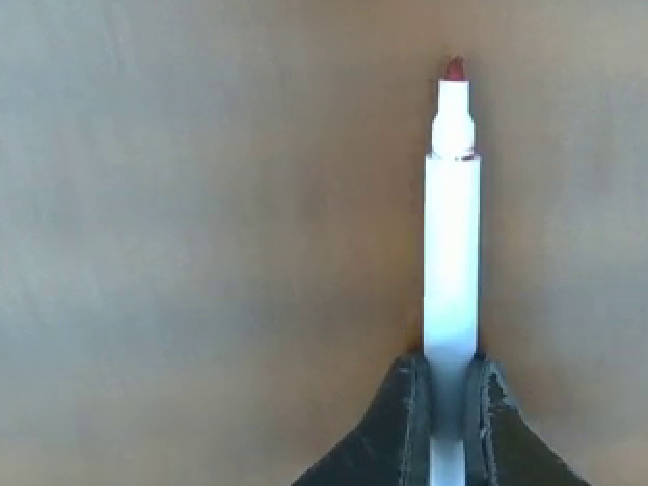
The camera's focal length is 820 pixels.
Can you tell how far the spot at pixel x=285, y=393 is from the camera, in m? It's about 0.154 meters away.
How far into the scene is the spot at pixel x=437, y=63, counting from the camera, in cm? I'd estimate 13.2 centimeters.
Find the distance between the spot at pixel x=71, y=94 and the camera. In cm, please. Approximately 13.9 centimeters.
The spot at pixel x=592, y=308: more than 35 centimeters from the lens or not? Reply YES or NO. NO
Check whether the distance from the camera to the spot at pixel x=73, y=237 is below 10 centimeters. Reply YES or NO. NO
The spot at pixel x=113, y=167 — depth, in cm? Estimated at 14.2 centimeters.
